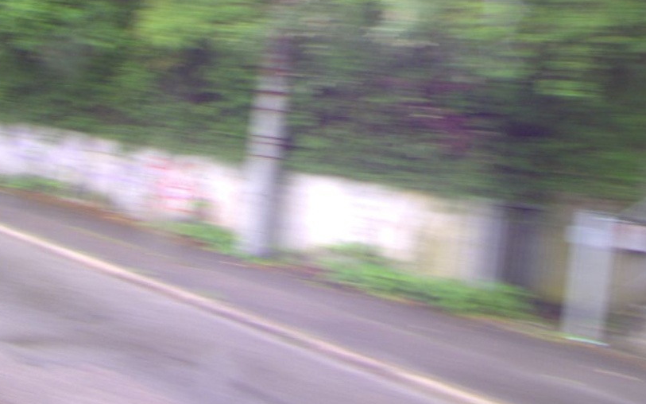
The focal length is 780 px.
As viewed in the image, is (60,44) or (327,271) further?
(60,44)

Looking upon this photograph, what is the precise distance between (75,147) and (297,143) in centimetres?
517

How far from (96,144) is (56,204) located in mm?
1174

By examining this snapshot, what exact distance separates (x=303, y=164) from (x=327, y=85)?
108 centimetres

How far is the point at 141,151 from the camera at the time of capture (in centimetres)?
1230

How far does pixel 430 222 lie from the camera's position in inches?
343

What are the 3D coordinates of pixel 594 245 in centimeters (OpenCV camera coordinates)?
(261, 40, 752)

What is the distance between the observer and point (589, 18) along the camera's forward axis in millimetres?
6898

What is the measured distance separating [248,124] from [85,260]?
13.0ft

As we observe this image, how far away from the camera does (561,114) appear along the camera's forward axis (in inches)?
355

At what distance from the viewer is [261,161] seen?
32.9ft

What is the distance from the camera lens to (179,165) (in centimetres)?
1169

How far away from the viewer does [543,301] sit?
9071 mm

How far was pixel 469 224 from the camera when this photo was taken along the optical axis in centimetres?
838

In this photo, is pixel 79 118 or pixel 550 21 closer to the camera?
pixel 550 21

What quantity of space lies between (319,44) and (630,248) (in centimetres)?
437

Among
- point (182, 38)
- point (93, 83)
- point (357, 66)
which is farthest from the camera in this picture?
point (93, 83)

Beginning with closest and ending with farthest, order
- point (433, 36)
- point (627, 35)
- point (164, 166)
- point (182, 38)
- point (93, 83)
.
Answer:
point (627, 35), point (433, 36), point (182, 38), point (164, 166), point (93, 83)

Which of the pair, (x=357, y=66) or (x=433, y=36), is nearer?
(x=433, y=36)

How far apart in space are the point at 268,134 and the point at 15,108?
22.3 ft

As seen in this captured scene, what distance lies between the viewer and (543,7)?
8.70 meters

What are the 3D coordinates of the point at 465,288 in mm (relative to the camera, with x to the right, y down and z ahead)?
(1503, 868, 8289)

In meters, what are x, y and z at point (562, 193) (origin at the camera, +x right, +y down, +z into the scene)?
(2.75, -0.10, 9.00)
